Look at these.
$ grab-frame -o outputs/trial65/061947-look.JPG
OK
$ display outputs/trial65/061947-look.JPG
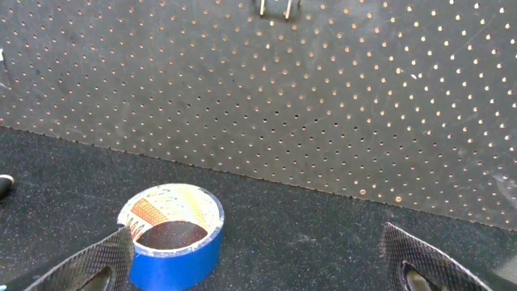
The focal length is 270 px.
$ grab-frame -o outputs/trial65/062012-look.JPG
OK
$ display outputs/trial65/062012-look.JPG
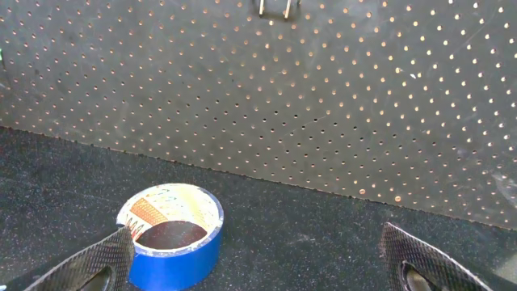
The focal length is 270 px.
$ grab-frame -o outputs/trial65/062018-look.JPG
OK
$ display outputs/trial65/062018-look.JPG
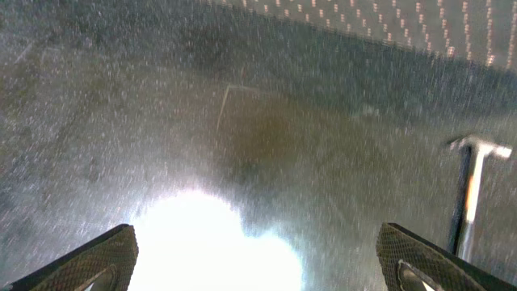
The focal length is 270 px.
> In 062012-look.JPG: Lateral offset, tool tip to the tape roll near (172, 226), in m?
I'd say 0.095 m left.
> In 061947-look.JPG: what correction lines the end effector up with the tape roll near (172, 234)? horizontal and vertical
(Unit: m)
Approximately 0.092 m left and 0.140 m down.
